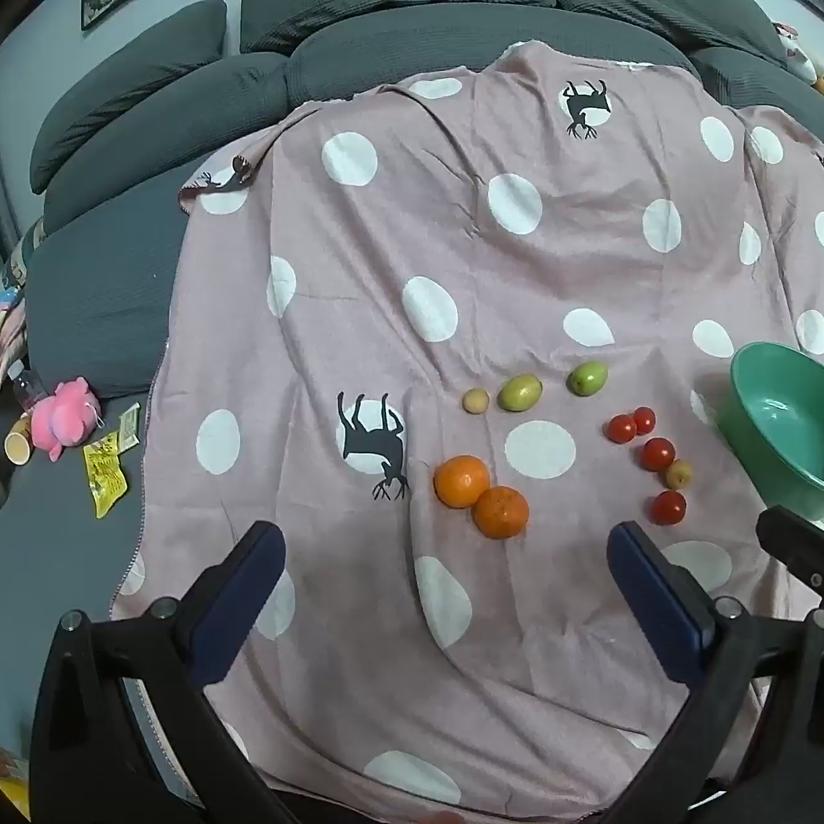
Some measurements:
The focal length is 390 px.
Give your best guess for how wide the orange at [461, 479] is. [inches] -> 1.8
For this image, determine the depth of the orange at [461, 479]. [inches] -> 12.1
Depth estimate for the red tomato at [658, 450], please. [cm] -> 31.5
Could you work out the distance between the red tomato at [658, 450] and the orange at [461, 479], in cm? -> 18.0
